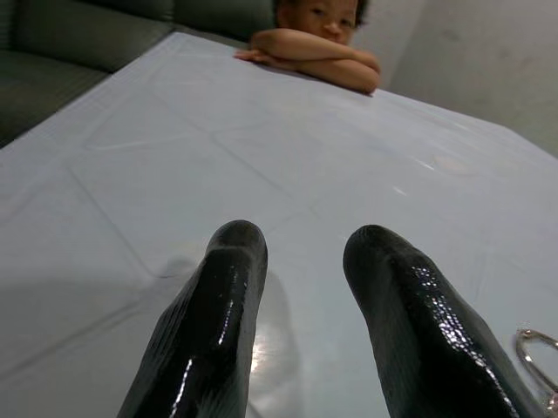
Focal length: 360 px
**Judging by depth only, is the spot at (x=328, y=170) nearer to the viewer than the spot at (x=296, y=344)? (Y/N)**
N

**Identify whichever of the spot at (x=138, y=316) and the spot at (x=482, y=252) lies farther from the camera.**
the spot at (x=482, y=252)

**Tell me how far into the scene the spot at (x=540, y=246) sits, measured from the camera.**
0.300 m

**What's the spatial distance between the spot at (x=138, y=316) and the spot at (x=68, y=249)?**
0.044 m

**What distance is the spot at (x=26, y=341) from the camera at?**
0.108 m

